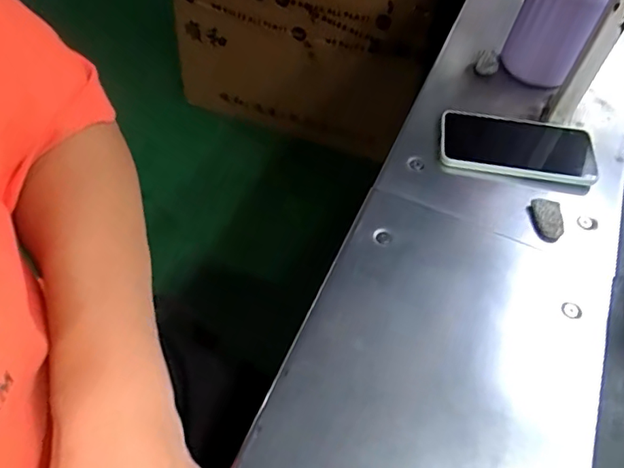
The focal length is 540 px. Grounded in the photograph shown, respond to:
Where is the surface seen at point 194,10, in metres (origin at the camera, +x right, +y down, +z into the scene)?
(-0.317, -0.600, 1.443)

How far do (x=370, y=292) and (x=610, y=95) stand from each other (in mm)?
446

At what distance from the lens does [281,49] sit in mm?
1376

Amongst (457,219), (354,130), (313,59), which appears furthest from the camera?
(354,130)

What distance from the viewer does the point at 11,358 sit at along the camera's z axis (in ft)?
0.646

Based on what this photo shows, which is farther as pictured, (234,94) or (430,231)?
(234,94)

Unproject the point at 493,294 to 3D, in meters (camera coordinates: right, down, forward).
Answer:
(0.158, 0.053, 0.470)

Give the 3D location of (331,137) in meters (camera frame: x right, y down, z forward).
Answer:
(0.055, -0.276, 1.533)

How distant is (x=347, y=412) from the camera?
41.0 centimetres

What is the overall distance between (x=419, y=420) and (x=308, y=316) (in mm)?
116

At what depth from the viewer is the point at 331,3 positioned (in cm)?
122.1

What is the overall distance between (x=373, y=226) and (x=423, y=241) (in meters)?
0.049

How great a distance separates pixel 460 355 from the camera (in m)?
0.435

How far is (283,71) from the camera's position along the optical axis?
1.437 metres

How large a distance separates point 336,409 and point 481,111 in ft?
1.204

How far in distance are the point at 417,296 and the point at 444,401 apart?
0.087m

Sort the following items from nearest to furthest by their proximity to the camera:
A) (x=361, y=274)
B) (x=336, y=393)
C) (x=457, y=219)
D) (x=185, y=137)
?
(x=336, y=393) < (x=361, y=274) < (x=457, y=219) < (x=185, y=137)

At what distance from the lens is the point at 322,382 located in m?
0.416

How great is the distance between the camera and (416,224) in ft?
1.687

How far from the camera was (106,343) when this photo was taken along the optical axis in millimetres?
234

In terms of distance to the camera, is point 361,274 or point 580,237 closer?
point 361,274

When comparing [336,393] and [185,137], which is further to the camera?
[185,137]

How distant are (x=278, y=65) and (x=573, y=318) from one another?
113.5 centimetres
